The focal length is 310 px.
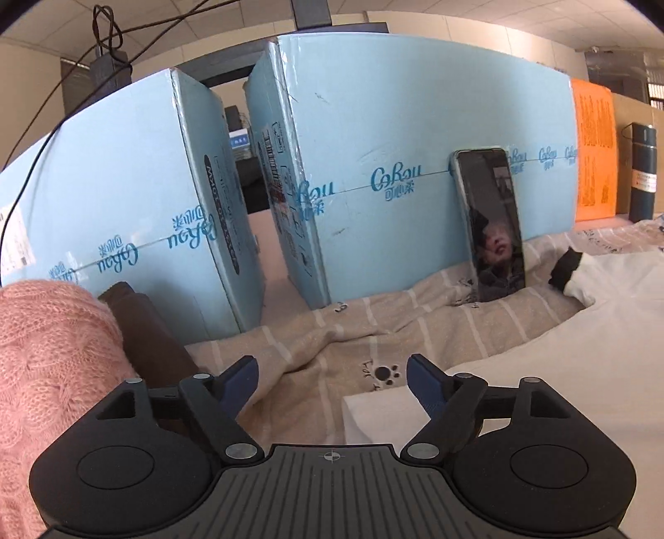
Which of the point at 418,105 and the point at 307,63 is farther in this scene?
the point at 418,105

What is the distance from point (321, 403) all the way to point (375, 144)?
20.6 centimetres

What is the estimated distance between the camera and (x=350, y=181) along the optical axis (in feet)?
0.793

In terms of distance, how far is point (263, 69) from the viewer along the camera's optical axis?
0.212 meters

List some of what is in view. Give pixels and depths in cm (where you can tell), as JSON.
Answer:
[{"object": "blue boxes", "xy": [415, 182], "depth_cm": 26.2}, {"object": "white shirt", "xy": [560, 372], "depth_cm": 18.0}, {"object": "striped sheet", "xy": [332, 343], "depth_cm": 23.6}, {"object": "pink sweater", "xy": [50, 357]}, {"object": "phone", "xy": [491, 224], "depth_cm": 27.8}]

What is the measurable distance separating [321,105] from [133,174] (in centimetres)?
16.1

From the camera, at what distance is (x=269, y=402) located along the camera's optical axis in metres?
0.206

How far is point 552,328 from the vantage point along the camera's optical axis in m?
0.233

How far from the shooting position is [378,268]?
0.924 ft

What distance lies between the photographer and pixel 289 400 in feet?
0.684

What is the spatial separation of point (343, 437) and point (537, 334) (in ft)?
0.623

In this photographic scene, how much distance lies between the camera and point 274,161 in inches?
10.94

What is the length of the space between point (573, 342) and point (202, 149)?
0.355 metres

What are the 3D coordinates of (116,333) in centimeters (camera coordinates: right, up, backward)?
(-11.4, -2.5, -13.3)

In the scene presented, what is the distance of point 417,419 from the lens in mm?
188

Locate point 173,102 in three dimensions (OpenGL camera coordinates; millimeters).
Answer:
(-123, 140, -184)

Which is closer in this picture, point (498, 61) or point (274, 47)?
point (274, 47)

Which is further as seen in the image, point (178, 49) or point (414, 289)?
point (178, 49)
